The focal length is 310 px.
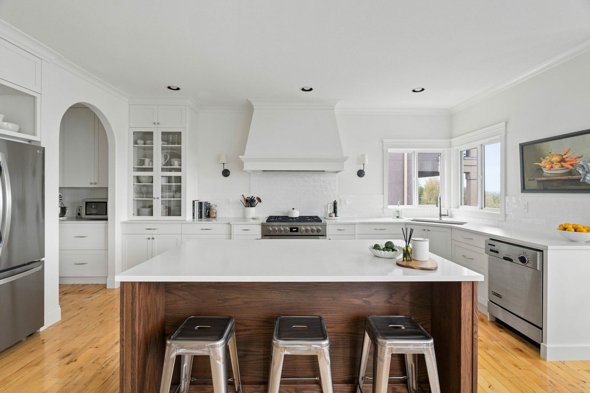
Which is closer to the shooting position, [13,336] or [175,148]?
[13,336]

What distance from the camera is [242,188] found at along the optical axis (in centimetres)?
482

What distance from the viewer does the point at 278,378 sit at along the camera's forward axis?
1486mm

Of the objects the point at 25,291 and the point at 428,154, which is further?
the point at 428,154

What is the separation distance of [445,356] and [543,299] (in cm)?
129

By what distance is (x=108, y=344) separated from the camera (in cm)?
259

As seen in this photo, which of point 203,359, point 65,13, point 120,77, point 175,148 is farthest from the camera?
point 175,148

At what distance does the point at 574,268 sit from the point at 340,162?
8.78 ft

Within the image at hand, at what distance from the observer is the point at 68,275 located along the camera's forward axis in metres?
4.16

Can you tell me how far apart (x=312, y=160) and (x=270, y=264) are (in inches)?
108

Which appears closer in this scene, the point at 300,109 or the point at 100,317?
the point at 100,317

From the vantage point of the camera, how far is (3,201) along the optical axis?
2.32 meters

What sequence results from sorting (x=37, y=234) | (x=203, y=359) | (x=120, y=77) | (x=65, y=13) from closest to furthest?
(x=203, y=359) < (x=65, y=13) < (x=37, y=234) < (x=120, y=77)

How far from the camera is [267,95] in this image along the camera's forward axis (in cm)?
416

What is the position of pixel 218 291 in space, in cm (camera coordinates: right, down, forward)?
(-47, 58, 187)

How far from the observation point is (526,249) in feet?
8.34

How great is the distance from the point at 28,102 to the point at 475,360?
12.9 feet

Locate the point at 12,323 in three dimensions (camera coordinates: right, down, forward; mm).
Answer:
(-2247, 1014, 2453)

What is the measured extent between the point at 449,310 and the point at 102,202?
4469 millimetres

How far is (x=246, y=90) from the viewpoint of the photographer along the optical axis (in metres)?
3.96

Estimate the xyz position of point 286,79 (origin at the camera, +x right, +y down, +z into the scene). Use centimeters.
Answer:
(-10, -135, 356)

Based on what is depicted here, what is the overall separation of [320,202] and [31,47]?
3713 mm

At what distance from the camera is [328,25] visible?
241 cm
